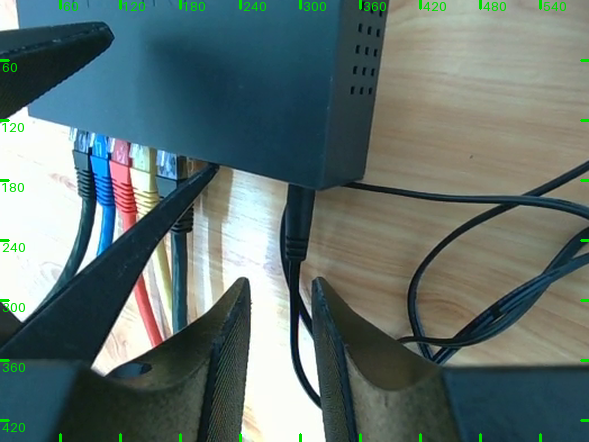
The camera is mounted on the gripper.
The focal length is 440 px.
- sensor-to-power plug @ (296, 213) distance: 12.9 centimetres
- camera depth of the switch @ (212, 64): 12.4 centimetres
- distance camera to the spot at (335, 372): 8.2 centimetres
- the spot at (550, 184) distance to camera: 10.3 centimetres
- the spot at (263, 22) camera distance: 11.1 centimetres
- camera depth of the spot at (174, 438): 5.2 centimetres
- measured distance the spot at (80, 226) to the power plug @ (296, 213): 12.6 centimetres
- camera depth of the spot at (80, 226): 20.3 centimetres
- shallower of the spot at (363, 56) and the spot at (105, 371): The spot at (363, 56)
